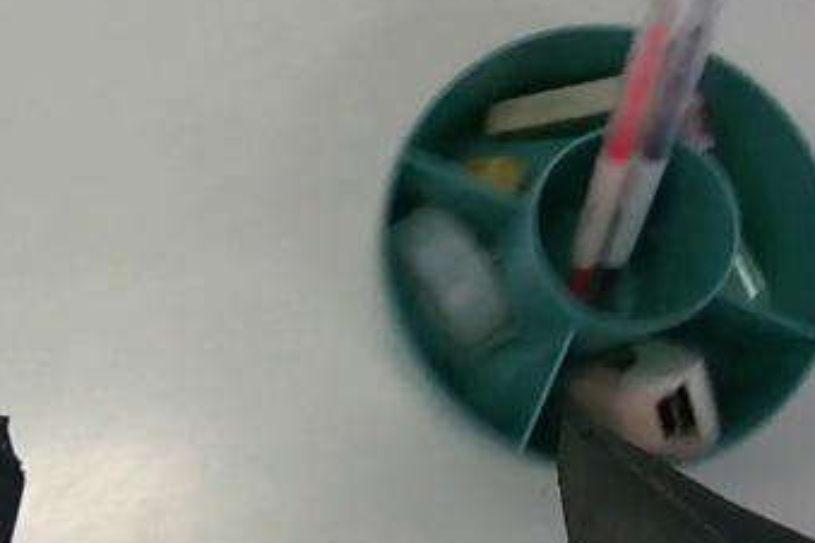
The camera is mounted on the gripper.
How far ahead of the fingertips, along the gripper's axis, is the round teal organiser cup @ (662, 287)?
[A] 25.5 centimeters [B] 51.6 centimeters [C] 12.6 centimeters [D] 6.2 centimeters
C
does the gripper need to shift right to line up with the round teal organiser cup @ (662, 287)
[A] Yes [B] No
A
